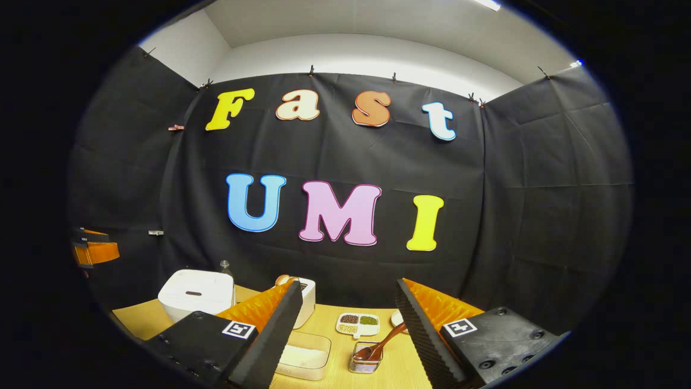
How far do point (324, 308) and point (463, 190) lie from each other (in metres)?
0.916

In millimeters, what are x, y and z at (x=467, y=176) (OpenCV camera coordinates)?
(634, -106, 856)

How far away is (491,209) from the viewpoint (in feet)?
2.575

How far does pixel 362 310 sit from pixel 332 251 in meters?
0.335

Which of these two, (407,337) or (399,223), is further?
(399,223)

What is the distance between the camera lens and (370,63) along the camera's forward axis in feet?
3.693

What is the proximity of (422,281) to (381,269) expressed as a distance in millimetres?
231

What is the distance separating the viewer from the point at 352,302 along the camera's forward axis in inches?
31.90

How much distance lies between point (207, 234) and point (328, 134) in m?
0.884

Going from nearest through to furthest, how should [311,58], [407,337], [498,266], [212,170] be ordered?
[407,337]
[498,266]
[212,170]
[311,58]

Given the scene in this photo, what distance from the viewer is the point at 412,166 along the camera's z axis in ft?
2.855

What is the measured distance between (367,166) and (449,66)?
157.7 cm

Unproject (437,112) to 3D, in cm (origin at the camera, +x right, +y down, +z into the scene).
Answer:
(52.0, -52.7, 91.3)

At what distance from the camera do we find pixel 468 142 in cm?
89.2

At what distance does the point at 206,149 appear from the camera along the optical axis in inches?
33.66

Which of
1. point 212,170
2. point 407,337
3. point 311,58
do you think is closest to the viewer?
point 407,337

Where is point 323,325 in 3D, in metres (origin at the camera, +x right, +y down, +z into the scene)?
(-0.083, 0.542, 0.550)

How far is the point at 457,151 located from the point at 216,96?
150.4 centimetres

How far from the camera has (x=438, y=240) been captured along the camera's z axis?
82.7 cm

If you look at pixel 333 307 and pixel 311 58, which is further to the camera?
pixel 311 58

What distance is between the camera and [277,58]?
40.03 inches

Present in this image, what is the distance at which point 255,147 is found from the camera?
35.60 inches
